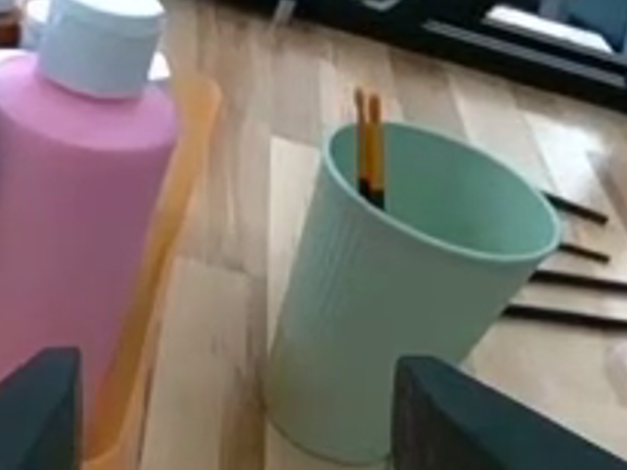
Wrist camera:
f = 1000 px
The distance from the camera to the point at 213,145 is 543 mm.
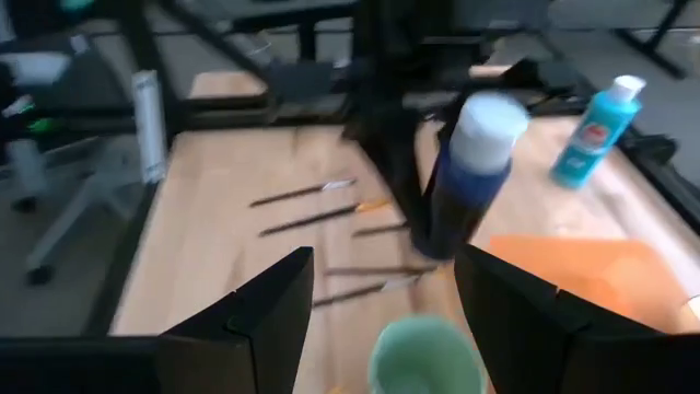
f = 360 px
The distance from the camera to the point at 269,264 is 425 mm.
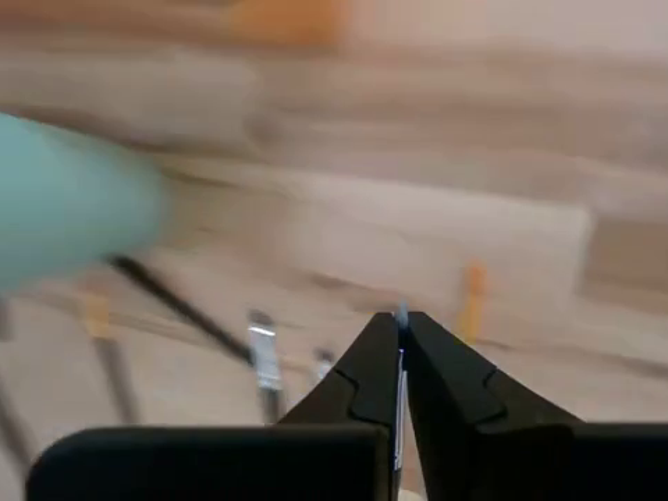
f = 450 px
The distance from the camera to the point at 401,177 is 180 mm.
